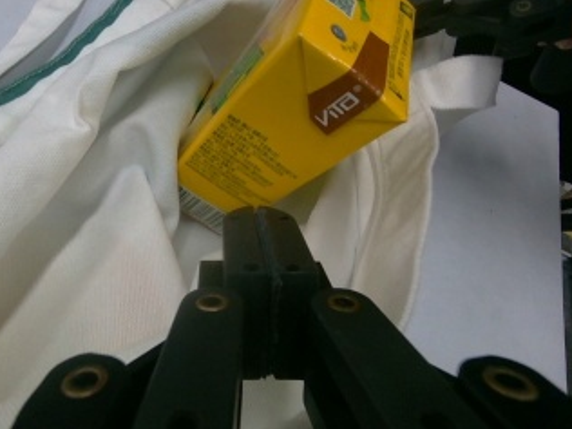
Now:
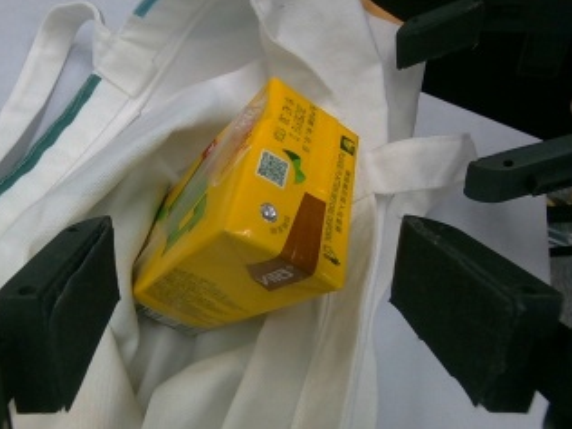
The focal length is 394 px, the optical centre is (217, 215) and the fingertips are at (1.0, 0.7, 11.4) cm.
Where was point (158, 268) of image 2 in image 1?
[209, 125]
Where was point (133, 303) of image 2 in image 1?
[176, 179]
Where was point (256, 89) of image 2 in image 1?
out of view
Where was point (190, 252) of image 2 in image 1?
[254, 82]
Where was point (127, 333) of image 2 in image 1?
[169, 208]
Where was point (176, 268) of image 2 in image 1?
[230, 115]
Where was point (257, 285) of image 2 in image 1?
[315, 127]
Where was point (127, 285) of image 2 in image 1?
[172, 160]
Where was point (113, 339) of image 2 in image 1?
[157, 207]
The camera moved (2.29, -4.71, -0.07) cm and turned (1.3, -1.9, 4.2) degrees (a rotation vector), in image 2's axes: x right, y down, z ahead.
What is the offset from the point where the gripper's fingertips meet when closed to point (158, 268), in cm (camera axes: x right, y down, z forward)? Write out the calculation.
Same point in image 1: (209, 125)
Lens distortion: small
Without the rotation = (209, 125) rotated by (-1.3, 1.9, -4.2) degrees = (216, 135)
Disparity in y = 135 - 268 = -133 px
Pixels from centre = 135 - 215 = -80 px
Depth = (focal length * move down - pixels from centre * move ahead) / disparity = (394 * (-4.71) - (-80) * (-0.07)) / (-133) = (-1855.74 - 5.6) / (-133) = -1861.34 / (-133) = 14.0 cm
Right of the camera = (x - centre x) * depth / focal length = (158 - 217) * 14.0 / 394 = -2.1 cm
Down from the camera = (y - centre y) * depth / focal length = (268 - 215) * 14.0 / 394 = 1.9 cm
From the fingertips = (right, down, depth) - fingertips = (-2.1, 1.9, 14.0) - (1.0, 0.7, 11.4) = (-3.1, 1.2, 2.6) cm
If I closed now, would that point be between the fingertips? no
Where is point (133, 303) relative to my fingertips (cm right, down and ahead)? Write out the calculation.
Same point in image 1: (176, 179)
Lens distortion: small
Without the rotation = (176, 179) rotated by (-1.3, 1.9, -4.2) degrees = (187, 191)
Disparity in y = 191 - 303 = -112 px
Pixels from centre = 191 - 215 = -24 px
Depth = (focal length * move down - pixels from centre * move ahead) / disparity = (394 * (-4.71) - (-24) * (-0.07)) / (-112) = (-1855.74 - 1.68) / (-112) = -1857.42 / (-112) = 16.6 cm
Right of the camera = (x - centre x) * depth / focal length = (133 - 217) * 16.6 / 394 = -3.5 cm
Down from the camera = (y - centre y) * depth / focal length = (303 - 215) * 16.6 / 394 = 3.7 cm
From the fingertips = (right, down, depth) - fingertips = (-3.5, 3.7, 16.6) - (1.0, 0.7, 11.4) = (-4.5, 3.0, 5.2) cm
If I closed now, would that point be between the fingertips? no
